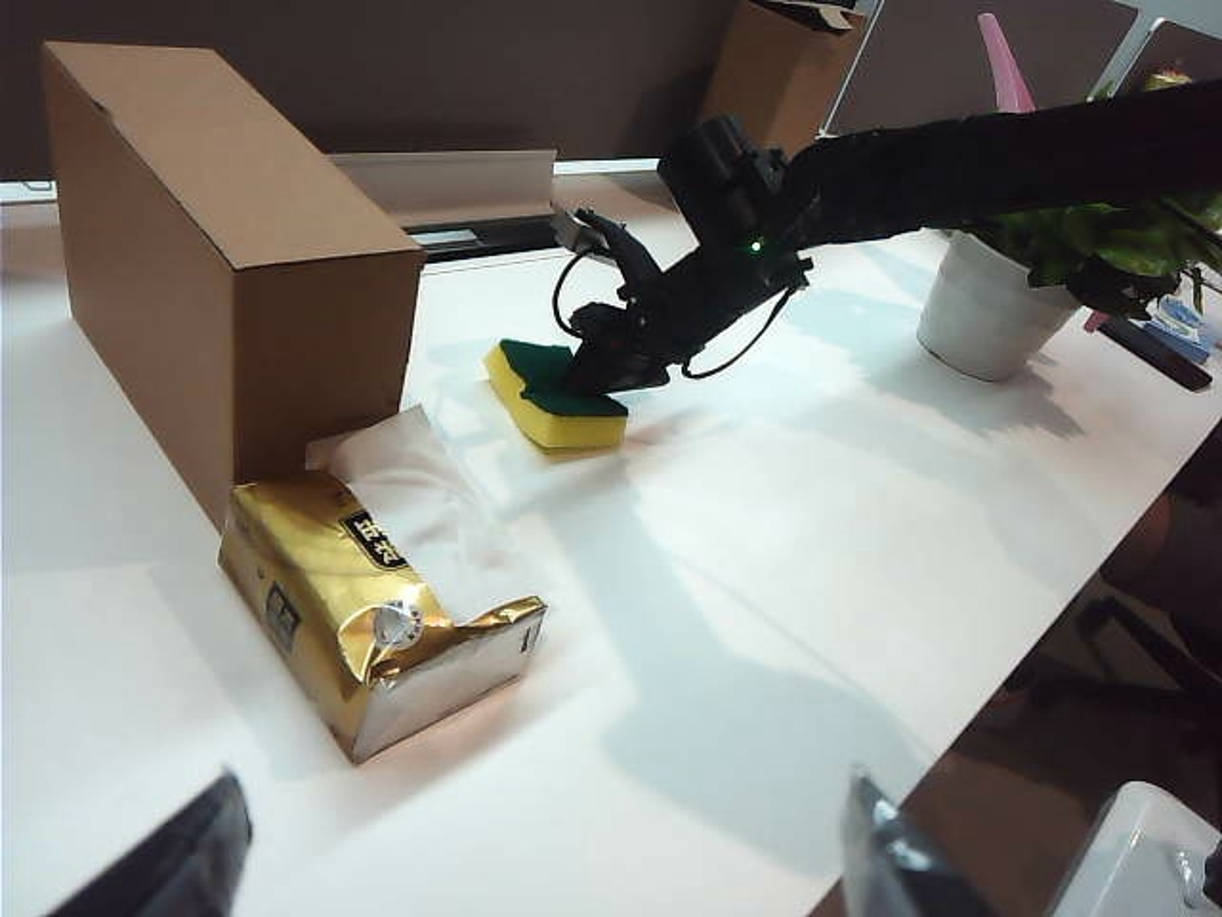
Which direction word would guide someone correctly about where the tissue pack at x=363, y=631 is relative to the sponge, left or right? left
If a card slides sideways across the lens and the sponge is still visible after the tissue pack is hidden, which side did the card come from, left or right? left
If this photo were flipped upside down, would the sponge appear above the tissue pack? no
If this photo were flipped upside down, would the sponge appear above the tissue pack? no
